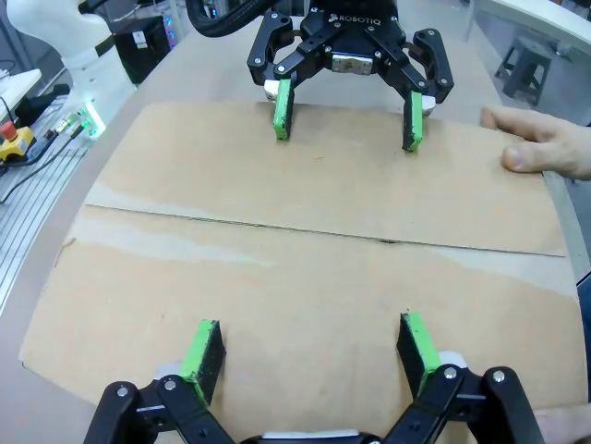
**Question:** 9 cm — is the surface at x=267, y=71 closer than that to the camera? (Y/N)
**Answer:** N.

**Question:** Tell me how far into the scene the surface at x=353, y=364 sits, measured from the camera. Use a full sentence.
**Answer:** The z-distance from the camera to the surface at x=353, y=364 is 14.7 cm.

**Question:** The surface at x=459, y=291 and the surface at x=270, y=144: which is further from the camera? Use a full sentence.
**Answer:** Between the surface at x=270, y=144 and the surface at x=459, y=291, the one that lies farther from the camera is the surface at x=270, y=144.

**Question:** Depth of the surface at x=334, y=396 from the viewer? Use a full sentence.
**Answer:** The z-distance from the camera to the surface at x=334, y=396 is 13.9 cm.

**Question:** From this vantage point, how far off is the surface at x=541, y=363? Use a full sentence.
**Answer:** In this image, the depth of the surface at x=541, y=363 is roughly 12.8 cm.

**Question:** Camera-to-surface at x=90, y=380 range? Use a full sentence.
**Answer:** The scene depth at the surface at x=90, y=380 is 14.1 cm.

